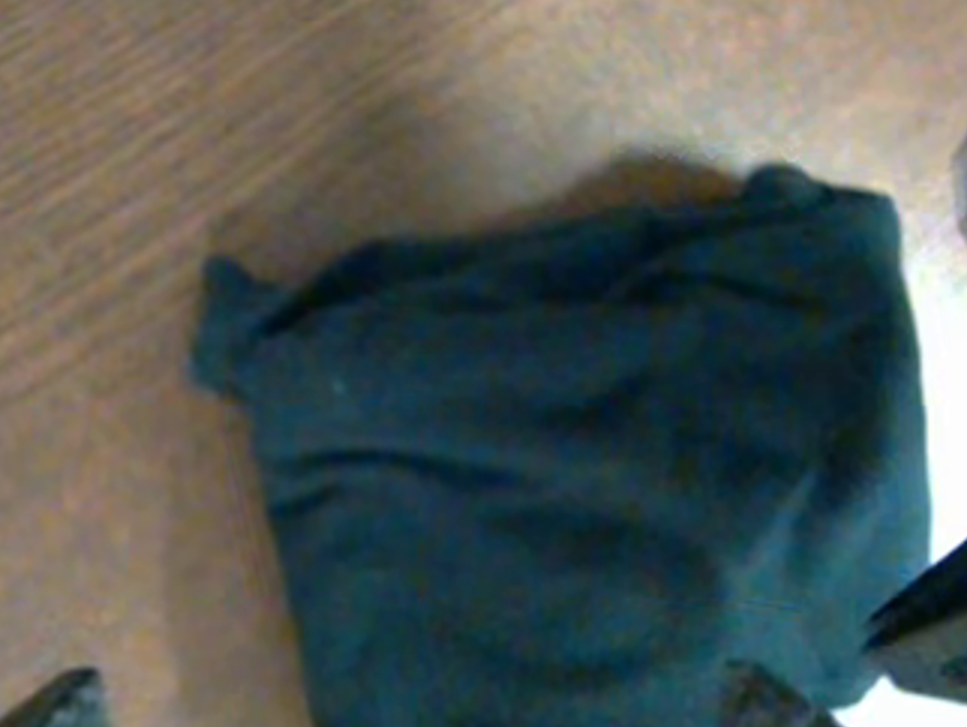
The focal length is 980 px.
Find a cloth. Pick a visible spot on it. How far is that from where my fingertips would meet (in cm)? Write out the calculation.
Where the fingertips would meet: at (412, 717), depth ~ 9.5 cm
Cloth: at (587, 413), depth ~ 22.5 cm
Forward = object depth - fingertip depth = 22.5 - 9.5 = 13.0 cm
Right of the fingertips ~ 3.9 cm
Down from the fingertips ~ -2.4 cm
Total distance = sqrt(forward**2 + right**2 + down**2) = sqrt(13.0**2 + 3.9**2 + (-2.4)**2) = 13.8 cm
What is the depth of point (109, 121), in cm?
21.8
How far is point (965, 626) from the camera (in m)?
0.184
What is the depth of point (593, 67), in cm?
25.5
